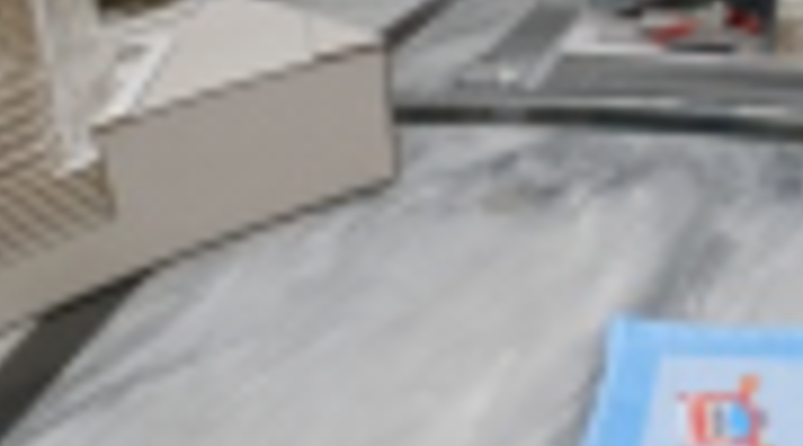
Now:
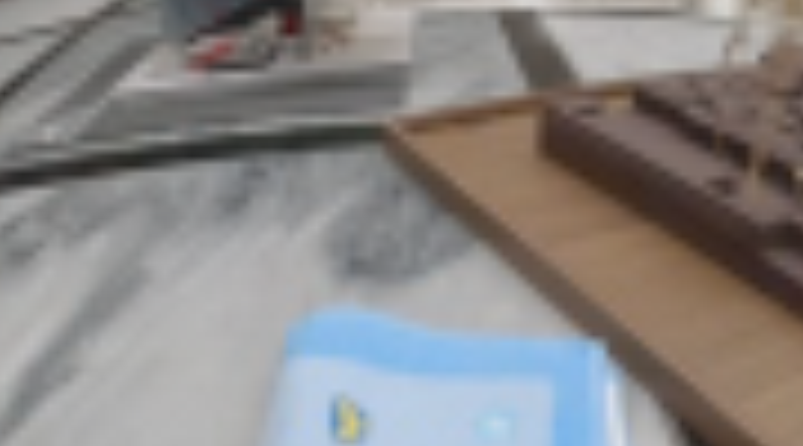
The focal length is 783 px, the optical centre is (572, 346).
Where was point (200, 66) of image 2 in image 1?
[656, 41]
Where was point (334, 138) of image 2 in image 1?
out of view
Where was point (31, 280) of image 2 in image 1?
[570, 221]
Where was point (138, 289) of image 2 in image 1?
[727, 254]
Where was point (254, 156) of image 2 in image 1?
[772, 141]
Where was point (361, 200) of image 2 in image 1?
out of view
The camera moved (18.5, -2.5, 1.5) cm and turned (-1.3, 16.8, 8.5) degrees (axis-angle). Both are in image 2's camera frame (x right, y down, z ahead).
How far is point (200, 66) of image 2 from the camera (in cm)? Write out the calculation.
Match in image 1: (656, 41)
Lens distortion: too large to triangulate
Depth by eye ≈ 63.4 cm
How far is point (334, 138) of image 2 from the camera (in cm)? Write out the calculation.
Match in image 1: out of view, so can't triangulate
Depth by eye ≈ 52.7 cm
